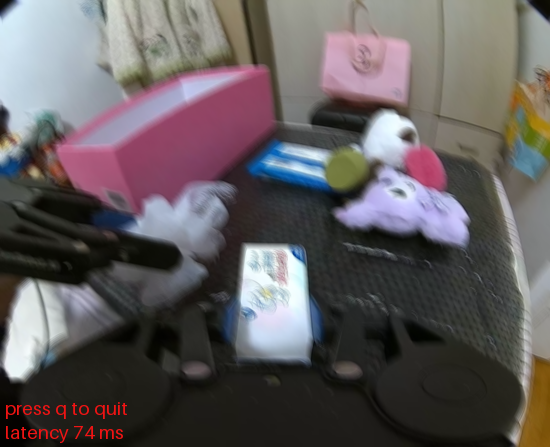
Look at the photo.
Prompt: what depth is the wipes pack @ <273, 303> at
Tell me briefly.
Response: I'd say 130 mm.

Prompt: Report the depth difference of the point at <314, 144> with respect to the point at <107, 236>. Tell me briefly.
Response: The point at <314, 144> is farther by 239 mm.

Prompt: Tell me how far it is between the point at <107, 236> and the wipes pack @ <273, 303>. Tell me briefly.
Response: ~94 mm

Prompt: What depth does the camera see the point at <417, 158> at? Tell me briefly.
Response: 223 mm or so.

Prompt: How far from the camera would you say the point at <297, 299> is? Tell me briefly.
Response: About 131 mm.

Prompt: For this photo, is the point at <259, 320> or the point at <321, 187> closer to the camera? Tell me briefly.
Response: The point at <259, 320> is in front.

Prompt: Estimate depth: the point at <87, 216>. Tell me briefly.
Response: It's roughly 154 mm from the lens.

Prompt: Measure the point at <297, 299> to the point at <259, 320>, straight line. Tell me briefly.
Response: I get 22 mm.

